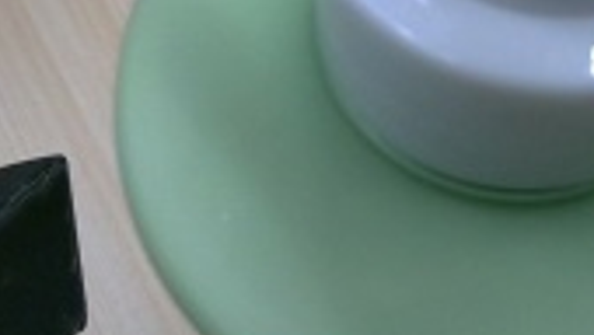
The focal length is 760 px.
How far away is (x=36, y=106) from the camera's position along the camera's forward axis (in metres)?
0.291

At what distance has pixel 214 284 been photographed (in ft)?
0.234

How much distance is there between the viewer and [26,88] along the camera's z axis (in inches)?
11.60

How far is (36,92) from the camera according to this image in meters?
0.294

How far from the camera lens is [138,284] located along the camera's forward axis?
0.858ft
